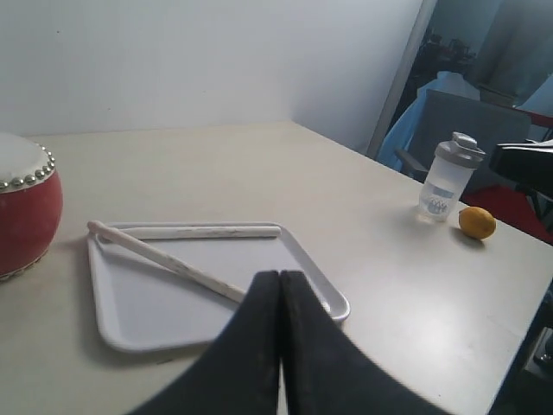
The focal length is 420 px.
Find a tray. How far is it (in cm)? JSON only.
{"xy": [150, 310], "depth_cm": 39.9}
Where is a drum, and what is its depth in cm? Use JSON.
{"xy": [29, 181], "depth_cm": 36.7}
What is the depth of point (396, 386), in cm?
6.6
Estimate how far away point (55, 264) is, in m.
0.427
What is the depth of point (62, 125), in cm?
70.2
